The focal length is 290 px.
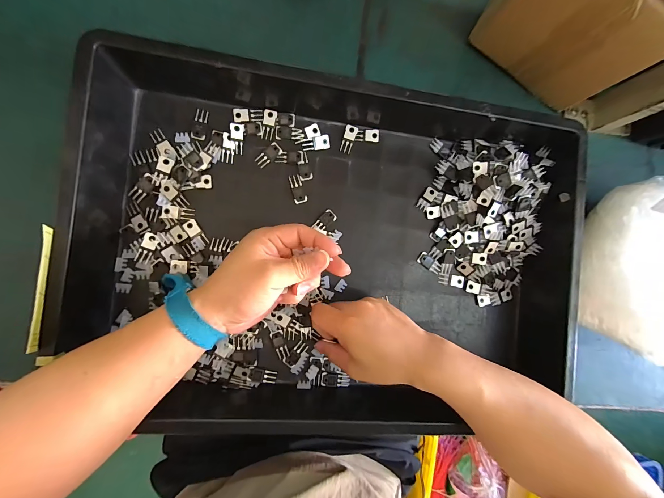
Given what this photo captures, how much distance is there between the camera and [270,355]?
34.7cm

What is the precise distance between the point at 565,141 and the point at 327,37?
0.33 m

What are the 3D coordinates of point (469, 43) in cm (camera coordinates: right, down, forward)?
(19.3, -28.8, 40.3)

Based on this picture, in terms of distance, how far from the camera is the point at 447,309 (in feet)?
1.27

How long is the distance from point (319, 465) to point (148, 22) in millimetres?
583

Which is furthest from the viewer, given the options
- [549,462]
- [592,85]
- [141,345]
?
[592,85]

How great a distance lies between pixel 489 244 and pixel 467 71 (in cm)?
24.5

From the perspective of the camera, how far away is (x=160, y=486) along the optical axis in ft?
1.45

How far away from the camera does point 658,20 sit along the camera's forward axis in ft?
0.90

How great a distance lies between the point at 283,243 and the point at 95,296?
228 millimetres

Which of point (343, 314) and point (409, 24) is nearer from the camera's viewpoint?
point (343, 314)

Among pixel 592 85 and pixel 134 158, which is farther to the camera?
pixel 592 85

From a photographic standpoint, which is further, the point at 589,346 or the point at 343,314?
the point at 589,346

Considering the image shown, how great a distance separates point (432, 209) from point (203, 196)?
28.8 centimetres

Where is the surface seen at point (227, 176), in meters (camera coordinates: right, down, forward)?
(-0.126, -0.087, 0.346)

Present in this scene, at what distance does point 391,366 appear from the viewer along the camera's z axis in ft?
0.91

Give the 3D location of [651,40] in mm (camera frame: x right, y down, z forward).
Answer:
(322, -210, 289)

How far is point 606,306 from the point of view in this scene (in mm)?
337

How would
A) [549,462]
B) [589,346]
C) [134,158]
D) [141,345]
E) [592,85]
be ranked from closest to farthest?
[141,345] → [549,462] → [134,158] → [592,85] → [589,346]

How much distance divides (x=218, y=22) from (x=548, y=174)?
45.5 centimetres

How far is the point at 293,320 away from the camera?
1.142 feet

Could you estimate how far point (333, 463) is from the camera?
0.39m

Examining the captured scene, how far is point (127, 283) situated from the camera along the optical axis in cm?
32.8
